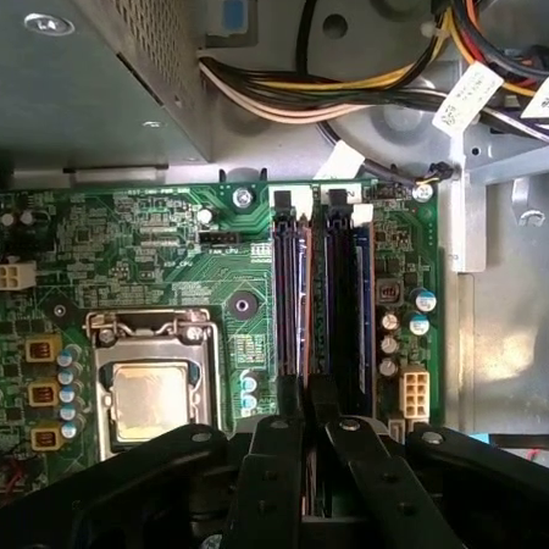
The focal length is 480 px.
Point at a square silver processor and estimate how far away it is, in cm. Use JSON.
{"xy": [149, 391], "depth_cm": 19.4}
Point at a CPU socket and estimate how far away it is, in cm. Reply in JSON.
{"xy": [154, 354], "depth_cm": 19.3}
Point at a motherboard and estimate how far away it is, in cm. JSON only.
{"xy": [62, 326], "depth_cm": 19.7}
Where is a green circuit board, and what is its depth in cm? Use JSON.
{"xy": [178, 249], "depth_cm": 19.5}
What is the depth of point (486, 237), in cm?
21.0
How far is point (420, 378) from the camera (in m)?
0.189
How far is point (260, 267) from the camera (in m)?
0.196
